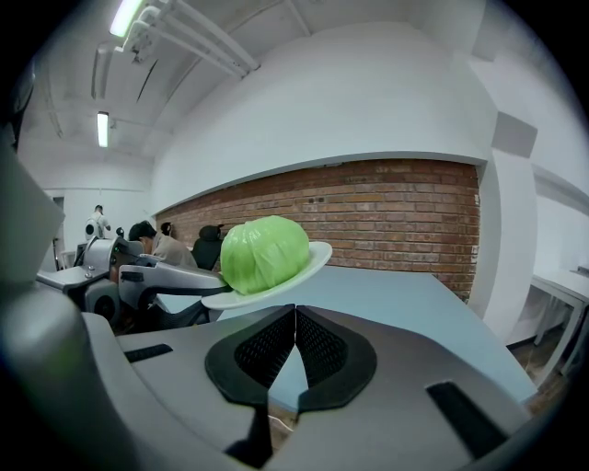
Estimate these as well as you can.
Can you tell me which is farther away, point (404, 132) or point (216, 291)? Answer in a sentence. -> Comparing how far point (404, 132) and point (216, 291) are from the camera, the farther is point (404, 132).
closer to camera: point (363, 271) or point (328, 349)? Answer in a sentence. -> Point (363, 271) and point (328, 349) differ in depth, and the closer of them is point (328, 349).
Find how much deeper point (233, 114) is than point (322, 339) in this image. Answer in a sentence. -> Compared with point (322, 339), point (233, 114) is farther from the lens by 950mm.
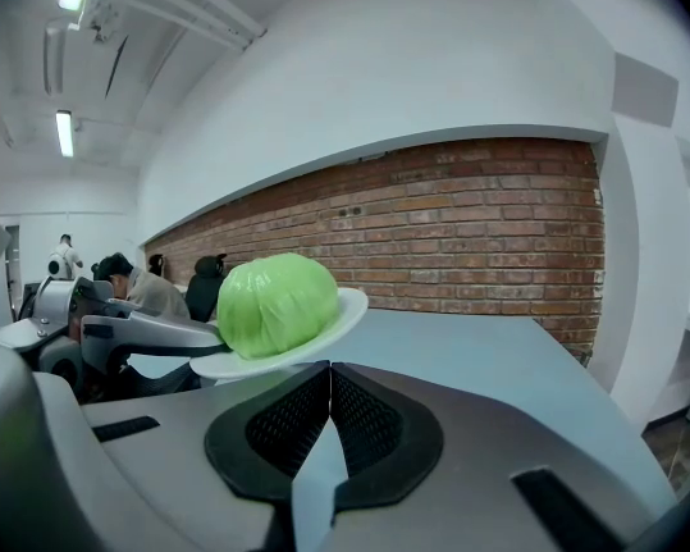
Can you tell me which is farther away, the cabbage at (279, 306) or the table at (484, 346)? Answer in a sentence. -> Comparing how far the cabbage at (279, 306) and the table at (484, 346) are from the camera, the farther is the table.
closer to camera: point (439, 235) or point (242, 224)? Answer in a sentence. -> Point (439, 235) and point (242, 224) differ in depth, and the closer of them is point (439, 235).
Find how much deeper point (375, 249) is than point (481, 254) in this image. Answer in a sentence. -> Compared with point (481, 254), point (375, 249) is farther from the lens by 177mm.
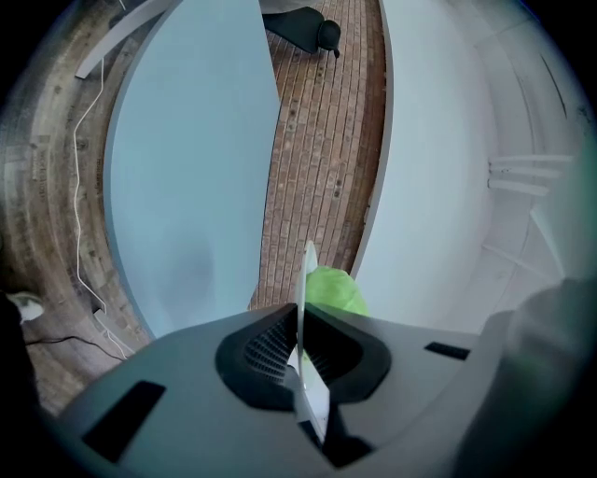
Can you tell me which is farther away, point (349, 320) or point (395, 234)? Answer in a sentence. -> Comparing how far point (349, 320) and point (395, 234) are from the camera, the farther is point (395, 234).
closer to camera: point (177, 252) or point (232, 187)? Answer in a sentence. -> Point (177, 252) and point (232, 187) differ in depth, and the closer of them is point (177, 252).
